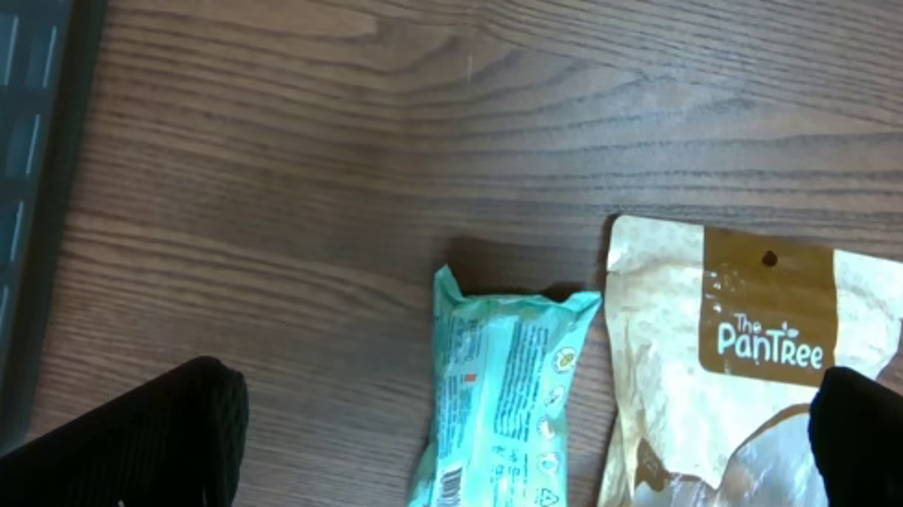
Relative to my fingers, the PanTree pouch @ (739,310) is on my right.
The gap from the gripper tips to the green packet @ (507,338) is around 18 cm.
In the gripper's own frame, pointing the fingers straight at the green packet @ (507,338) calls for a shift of 1 cm to the left and 11 cm down.
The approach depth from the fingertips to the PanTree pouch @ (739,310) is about 15 cm.
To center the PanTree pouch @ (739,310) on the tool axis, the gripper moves 10 cm to the right and 10 cm down.
